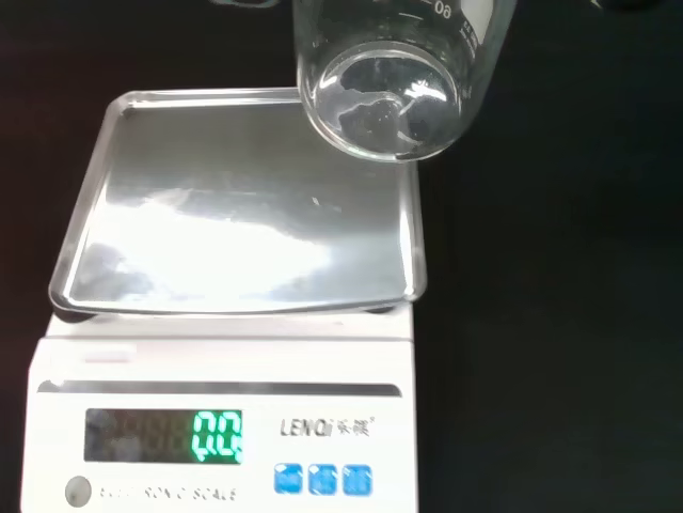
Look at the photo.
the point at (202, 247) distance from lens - 14 in
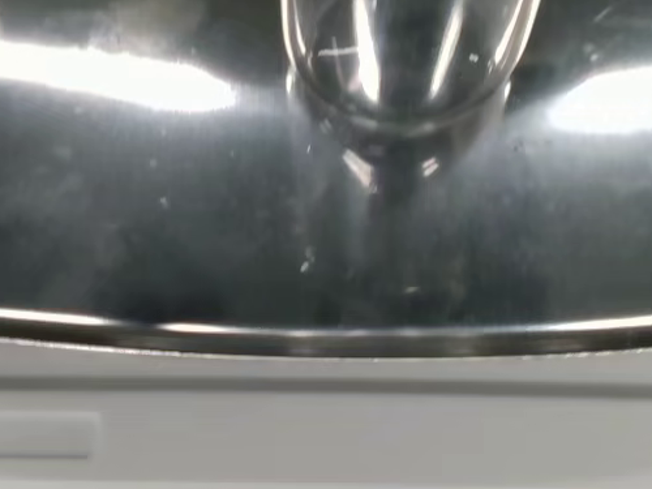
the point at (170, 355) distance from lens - 6 in
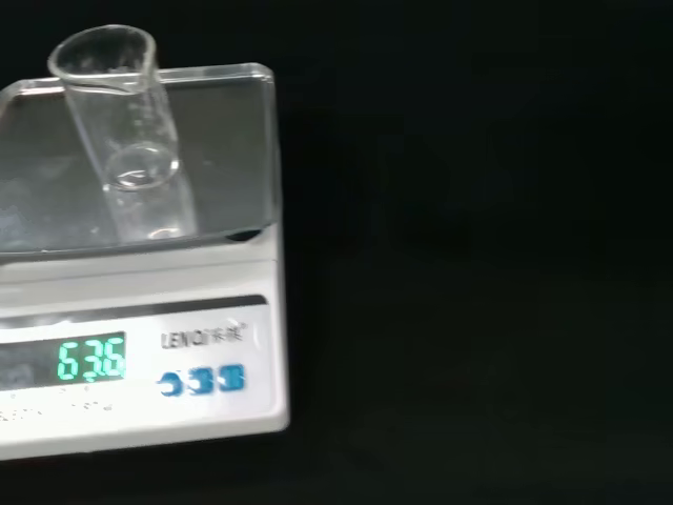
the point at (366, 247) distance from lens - 17 in
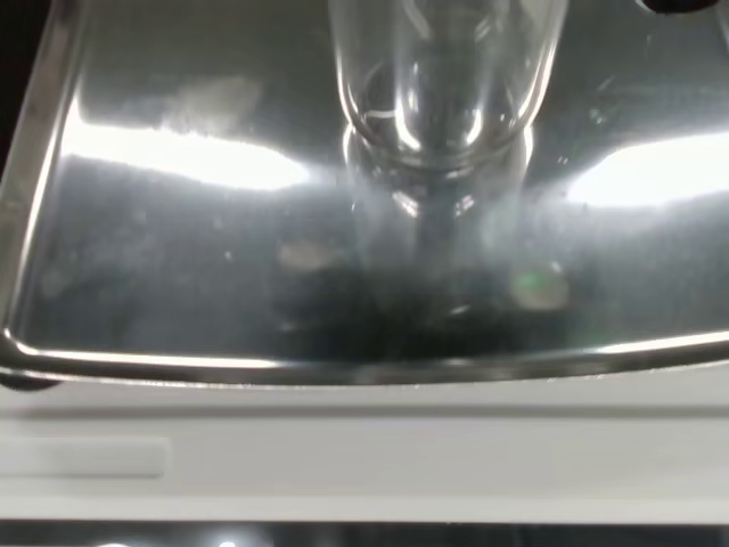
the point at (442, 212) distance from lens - 7 in
